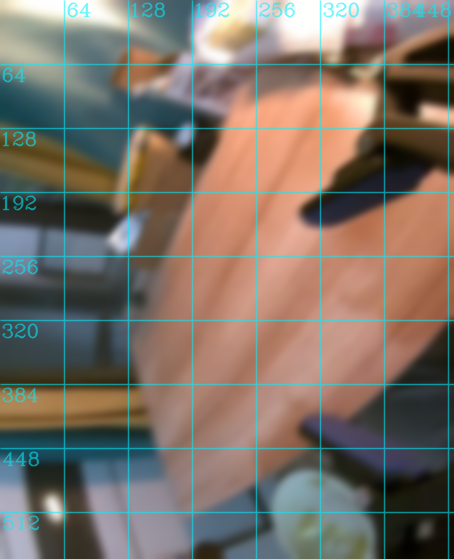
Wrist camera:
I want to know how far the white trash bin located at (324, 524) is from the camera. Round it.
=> Approximately 0.35 m.
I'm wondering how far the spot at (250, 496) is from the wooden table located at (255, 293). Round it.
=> Approximately 1.16 m.
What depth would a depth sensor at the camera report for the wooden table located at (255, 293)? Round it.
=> Approximately 0.35 m.
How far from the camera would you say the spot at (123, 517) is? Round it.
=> Approximately 0.75 m.
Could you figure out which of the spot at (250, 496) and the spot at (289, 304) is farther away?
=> The spot at (250, 496).
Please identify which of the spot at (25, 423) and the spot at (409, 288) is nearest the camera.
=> The spot at (409, 288).
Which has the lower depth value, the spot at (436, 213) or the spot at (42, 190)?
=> The spot at (436, 213).
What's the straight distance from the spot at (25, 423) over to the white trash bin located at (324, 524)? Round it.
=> Approximately 0.79 m.
